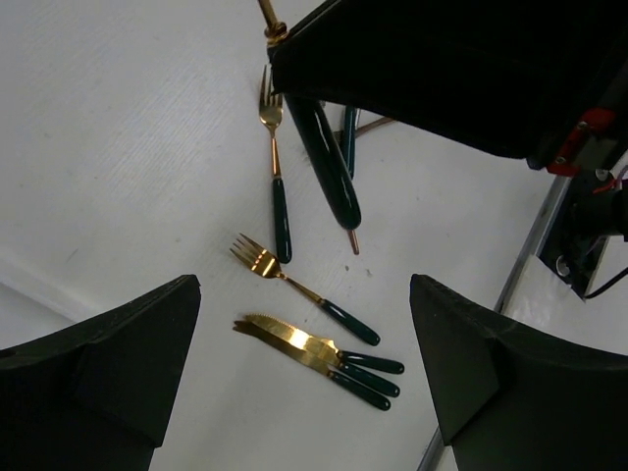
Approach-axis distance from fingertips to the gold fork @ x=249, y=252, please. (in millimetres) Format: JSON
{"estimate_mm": 143}
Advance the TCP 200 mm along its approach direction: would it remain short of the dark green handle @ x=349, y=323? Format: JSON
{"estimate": false}
